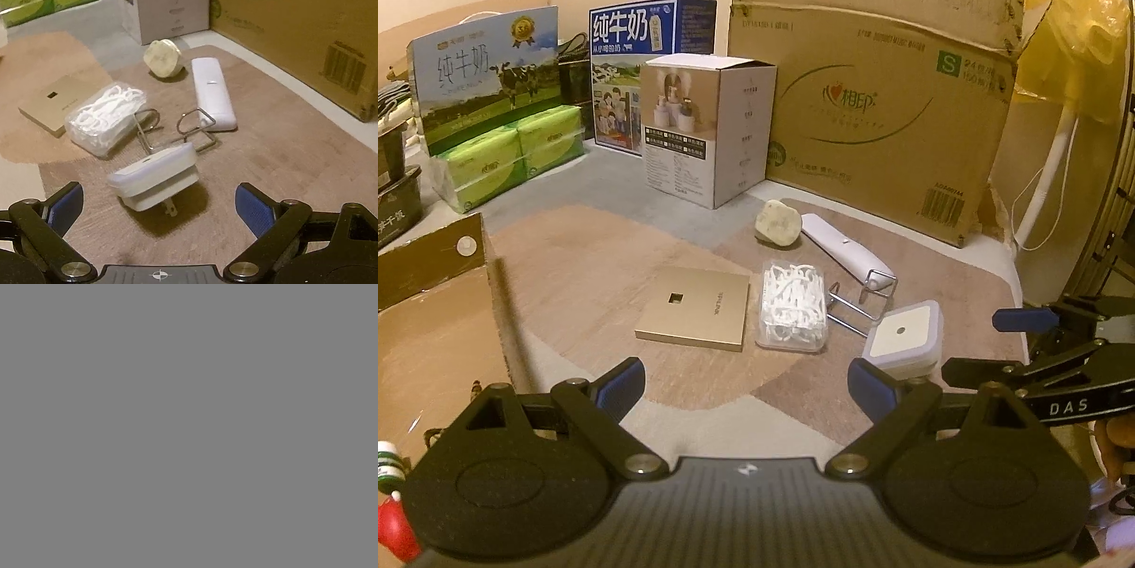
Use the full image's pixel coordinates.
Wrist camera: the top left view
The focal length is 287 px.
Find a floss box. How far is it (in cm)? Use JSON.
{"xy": [106, 117], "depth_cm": 28.2}
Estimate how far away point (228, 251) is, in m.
0.194
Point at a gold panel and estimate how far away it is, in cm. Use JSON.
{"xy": [55, 102], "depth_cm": 34.0}
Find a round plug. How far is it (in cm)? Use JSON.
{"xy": [162, 60], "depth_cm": 36.7}
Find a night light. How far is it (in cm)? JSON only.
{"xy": [156, 175], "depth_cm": 19.3}
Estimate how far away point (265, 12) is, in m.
0.364
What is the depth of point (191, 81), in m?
0.370
